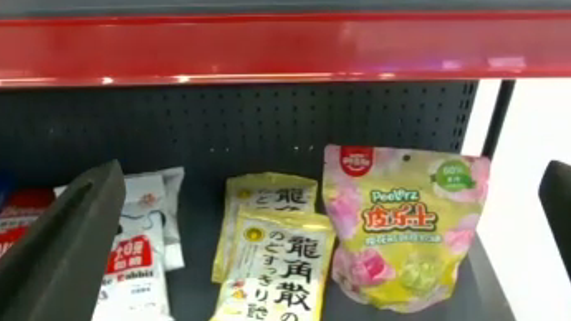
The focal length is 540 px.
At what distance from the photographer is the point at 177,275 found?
2.343ft

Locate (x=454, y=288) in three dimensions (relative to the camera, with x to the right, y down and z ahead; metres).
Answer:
(0.226, 0.173, 0.717)

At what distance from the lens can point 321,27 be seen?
375mm

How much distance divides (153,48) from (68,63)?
0.061 meters

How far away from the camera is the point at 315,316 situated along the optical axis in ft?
2.132

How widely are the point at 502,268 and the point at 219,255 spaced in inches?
39.03

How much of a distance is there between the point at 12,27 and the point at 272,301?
1.395 ft

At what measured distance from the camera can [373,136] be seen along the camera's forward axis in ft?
2.717

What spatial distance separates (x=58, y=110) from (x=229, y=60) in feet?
1.579

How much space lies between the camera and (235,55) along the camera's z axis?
0.380 meters

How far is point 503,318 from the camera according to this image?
131.5 cm

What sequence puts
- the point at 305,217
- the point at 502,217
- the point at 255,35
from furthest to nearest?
the point at 502,217, the point at 305,217, the point at 255,35

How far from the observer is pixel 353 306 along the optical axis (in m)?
0.679

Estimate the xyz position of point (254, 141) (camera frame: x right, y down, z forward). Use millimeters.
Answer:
(-47, -27, 807)

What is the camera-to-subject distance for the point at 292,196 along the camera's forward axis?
2.632 feet

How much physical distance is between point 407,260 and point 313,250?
0.141 metres

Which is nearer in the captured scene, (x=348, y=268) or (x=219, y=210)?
(x=348, y=268)

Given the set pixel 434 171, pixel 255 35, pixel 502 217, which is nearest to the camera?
pixel 255 35

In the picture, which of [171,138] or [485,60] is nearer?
[485,60]

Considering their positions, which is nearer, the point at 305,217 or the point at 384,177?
the point at 384,177

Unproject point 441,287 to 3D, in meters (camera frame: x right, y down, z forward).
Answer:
(0.196, 0.160, 0.673)

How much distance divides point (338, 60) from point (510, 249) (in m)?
1.297

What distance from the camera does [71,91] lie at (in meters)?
0.757
